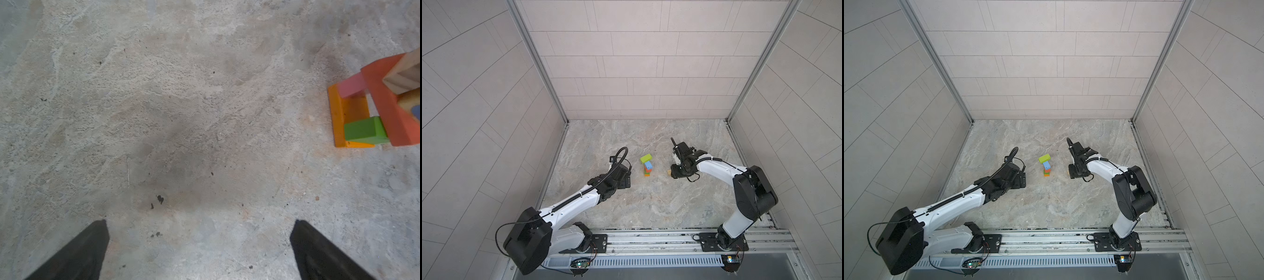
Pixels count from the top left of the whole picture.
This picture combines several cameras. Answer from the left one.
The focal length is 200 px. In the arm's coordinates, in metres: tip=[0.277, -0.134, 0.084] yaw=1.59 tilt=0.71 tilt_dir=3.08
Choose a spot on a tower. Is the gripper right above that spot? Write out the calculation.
Tower: at (403, 100)
Going straight down, the gripper lands at: (191, 203)
Offset right in the picture: about 0.141 m
Offset up in the picture: about 0.069 m
Picture right, in the arm's axes = (cos(yaw), sin(yaw)) = (cos(1.59), sin(1.59)) = (-0.019, 1.000)
Picture up, in the arm's axes = (-sin(yaw), cos(yaw)) = (-1.000, -0.019)
Move = offset right * picture right + offset up * picture up = 0.141 * (-0.019, 1.000) + 0.069 * (-1.000, -0.019) = (-0.072, 0.140) m
New position = tip + move = (0.277, -0.134) + (-0.072, 0.140) = (0.205, 0.006) m
Distance to move = sqrt((-0.072)^2 + 0.140^2) = 0.157 m
Lined up (within 0.02 m)? 0.157 >= 0.02, so no
